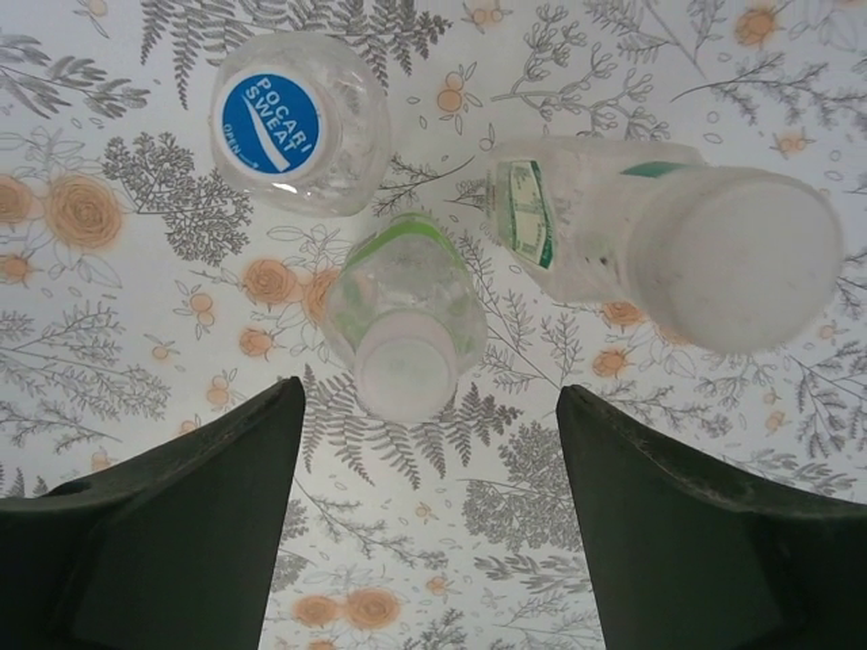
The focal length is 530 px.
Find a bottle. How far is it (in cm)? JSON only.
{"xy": [300, 109], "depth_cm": 13.5}
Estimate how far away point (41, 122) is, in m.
0.277
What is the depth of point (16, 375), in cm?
32.0
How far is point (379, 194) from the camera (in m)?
0.299
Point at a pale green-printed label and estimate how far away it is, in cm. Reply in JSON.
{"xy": [524, 226], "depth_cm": 21.7}
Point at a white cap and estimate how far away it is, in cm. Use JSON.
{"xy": [404, 358], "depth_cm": 16.0}
